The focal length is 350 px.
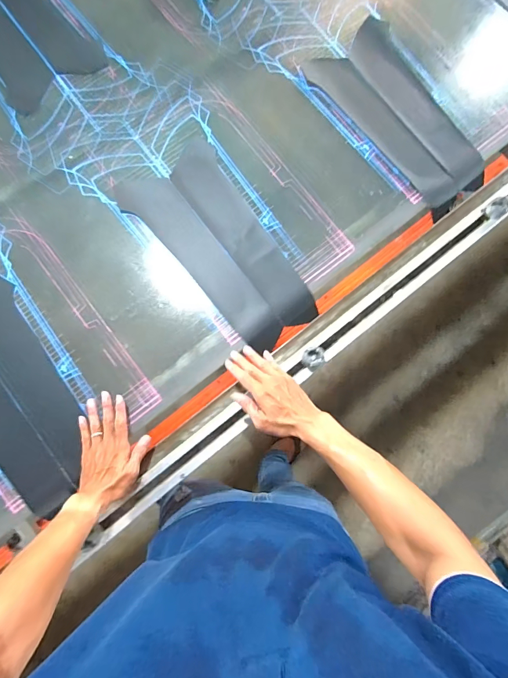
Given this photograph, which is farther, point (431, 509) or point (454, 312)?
point (454, 312)

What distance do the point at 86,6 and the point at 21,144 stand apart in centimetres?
36.3

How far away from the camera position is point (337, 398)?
1.492 m

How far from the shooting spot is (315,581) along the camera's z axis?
0.331 metres

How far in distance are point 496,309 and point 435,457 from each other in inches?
28.55

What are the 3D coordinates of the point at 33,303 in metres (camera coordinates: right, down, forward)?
(-0.442, -0.070, 0.696)

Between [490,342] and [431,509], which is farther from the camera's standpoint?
[490,342]

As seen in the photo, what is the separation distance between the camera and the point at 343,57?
78.9 cm

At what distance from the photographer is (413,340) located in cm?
151.2

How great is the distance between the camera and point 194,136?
0.749 metres

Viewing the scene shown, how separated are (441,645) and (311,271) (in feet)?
1.943

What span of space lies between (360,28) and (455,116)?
0.297 m

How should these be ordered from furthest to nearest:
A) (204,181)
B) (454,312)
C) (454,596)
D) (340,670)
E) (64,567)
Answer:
1. (454,312)
2. (204,181)
3. (64,567)
4. (454,596)
5. (340,670)

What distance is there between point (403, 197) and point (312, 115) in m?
0.275

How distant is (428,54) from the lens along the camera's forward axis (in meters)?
0.818

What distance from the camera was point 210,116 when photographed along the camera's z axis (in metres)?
0.760

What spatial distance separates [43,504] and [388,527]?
60.1 centimetres

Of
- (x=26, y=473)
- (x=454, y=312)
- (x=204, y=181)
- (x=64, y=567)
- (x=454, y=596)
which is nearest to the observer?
(x=454, y=596)

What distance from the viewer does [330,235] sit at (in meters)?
0.733

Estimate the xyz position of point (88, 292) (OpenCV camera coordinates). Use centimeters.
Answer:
(-33.3, -9.3, 69.8)

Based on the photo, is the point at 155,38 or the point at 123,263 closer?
the point at 123,263

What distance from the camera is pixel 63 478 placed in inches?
25.51

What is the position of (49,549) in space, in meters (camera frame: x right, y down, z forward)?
(-0.278, 0.286, 0.473)
